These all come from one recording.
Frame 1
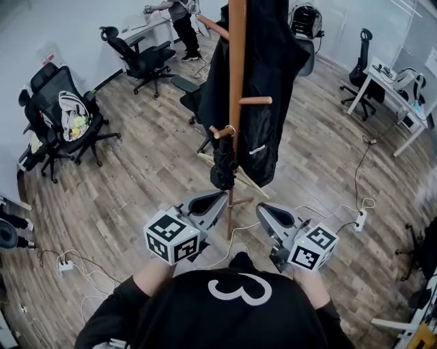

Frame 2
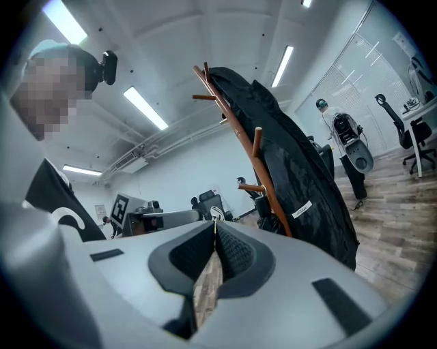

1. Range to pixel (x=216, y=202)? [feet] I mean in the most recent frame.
6.9
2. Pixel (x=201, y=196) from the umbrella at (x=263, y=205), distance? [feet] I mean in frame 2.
6.8
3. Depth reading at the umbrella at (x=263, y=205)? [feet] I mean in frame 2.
0.9
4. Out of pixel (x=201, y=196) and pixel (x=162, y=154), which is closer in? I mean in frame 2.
pixel (x=201, y=196)
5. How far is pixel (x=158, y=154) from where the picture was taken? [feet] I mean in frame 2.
9.9
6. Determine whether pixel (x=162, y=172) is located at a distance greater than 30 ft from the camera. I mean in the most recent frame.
no
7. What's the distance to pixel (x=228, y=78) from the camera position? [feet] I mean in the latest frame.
1.1
